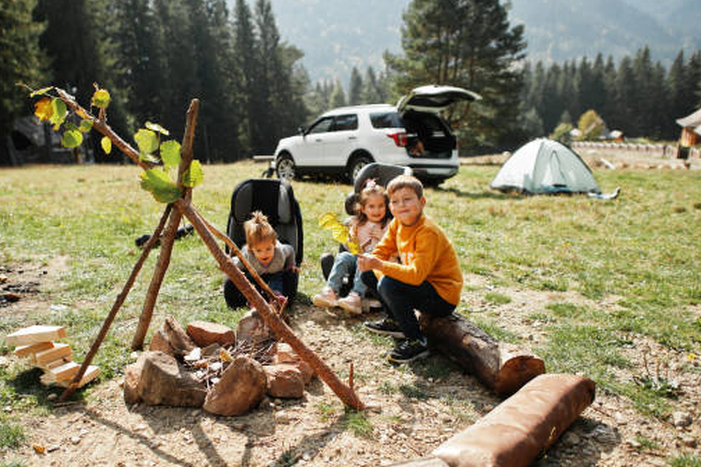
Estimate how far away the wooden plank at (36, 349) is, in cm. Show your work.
Edge pixels: (14, 353), (53, 345)
Physical span ≈ 29.7 cm
Apparent span = √((53 - 14)² + (353 - 345)²) = 40 px
Focal length ≈ 440 px
Depth = focal length × physical span / apparent span = 440 × 29.7 / 40 = 326.7 cm
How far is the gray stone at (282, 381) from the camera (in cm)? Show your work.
Edge pixels: (267, 381), (305, 381)
Physical span ≈ 27.2 cm
Apparent span = 305 - 267 = 38 px
Depth = focal length × physical span / apparent span = 440 × 27.2 / 38 = 314.9 cm
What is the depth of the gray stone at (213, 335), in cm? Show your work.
Edge pixels: (186, 333), (235, 333)
Physical span ≈ 39.9 cm
Apparent span = 235 - 186 = 49 px
Depth = focal length × physical span / apparent span = 440 × 39.9 / 49 = 358.3 cm
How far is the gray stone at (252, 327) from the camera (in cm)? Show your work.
Edge pixels: (235, 335), (272, 335)
Physical span ≈ 31.1 cm
Apparent span = 272 - 235 = 37 px
Depth = focal length × physical span / apparent span = 440 × 31.1 / 37 = 369.8 cm
